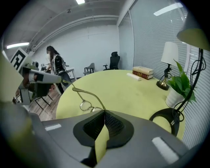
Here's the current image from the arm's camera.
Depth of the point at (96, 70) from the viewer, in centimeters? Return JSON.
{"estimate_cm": 253.6}
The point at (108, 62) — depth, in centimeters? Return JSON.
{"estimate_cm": 233.7}
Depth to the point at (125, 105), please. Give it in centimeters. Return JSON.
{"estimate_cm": 20.6}
